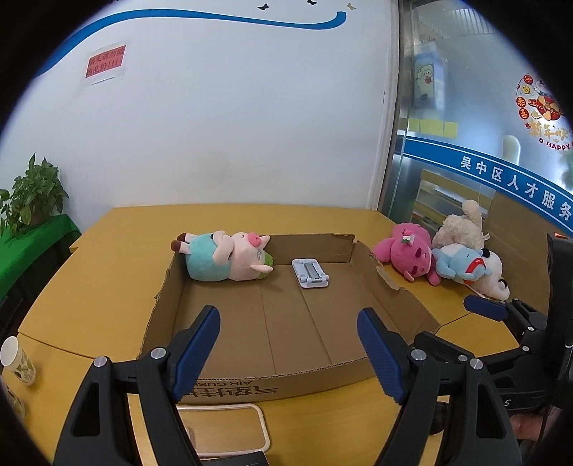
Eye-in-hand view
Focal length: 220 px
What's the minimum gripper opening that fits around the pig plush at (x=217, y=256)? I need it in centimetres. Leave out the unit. 9.9
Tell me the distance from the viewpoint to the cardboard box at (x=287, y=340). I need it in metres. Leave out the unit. 0.345
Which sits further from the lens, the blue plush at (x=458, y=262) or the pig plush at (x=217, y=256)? blue plush
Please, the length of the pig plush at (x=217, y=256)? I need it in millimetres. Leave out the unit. 177
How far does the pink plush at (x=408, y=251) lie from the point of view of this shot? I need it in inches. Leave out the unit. 20.5
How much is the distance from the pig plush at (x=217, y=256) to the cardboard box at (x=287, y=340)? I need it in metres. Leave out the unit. 0.198
